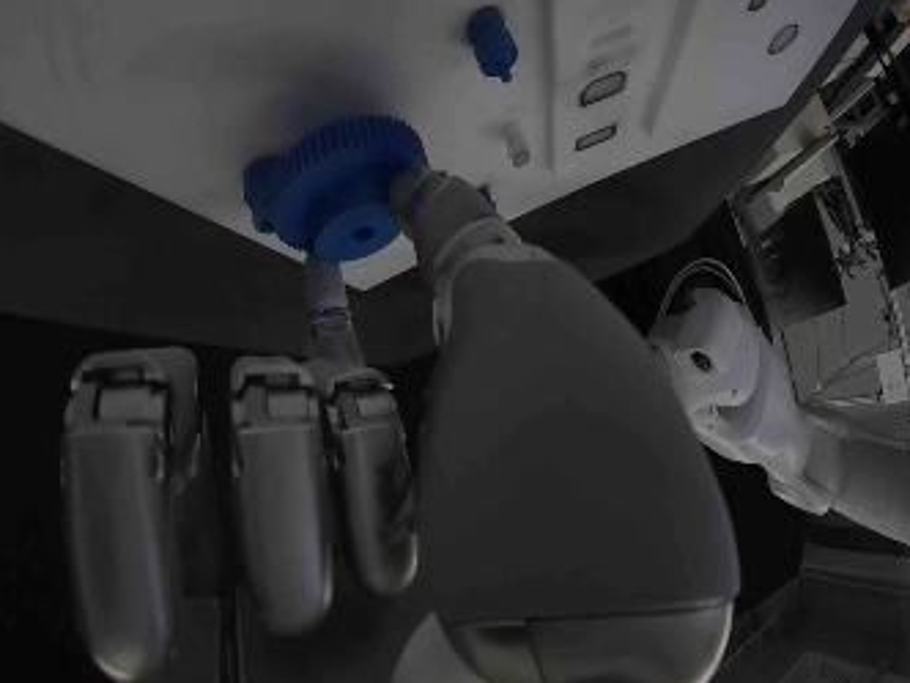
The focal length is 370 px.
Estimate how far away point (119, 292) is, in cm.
17.6
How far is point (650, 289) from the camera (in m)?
1.206
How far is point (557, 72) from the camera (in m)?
0.132
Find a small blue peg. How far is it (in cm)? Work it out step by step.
Position in the image: (492, 39)
Opposite edges: (477, 11), (508, 81)
Apparent size = sqrt((508 - 477)**2 + (81 - 11)**2) = 77 px
True size ~ 2.3 cm
Depth = focal length * true size / apparent size = 370 * 2.3 / 77 = 11.1 cm
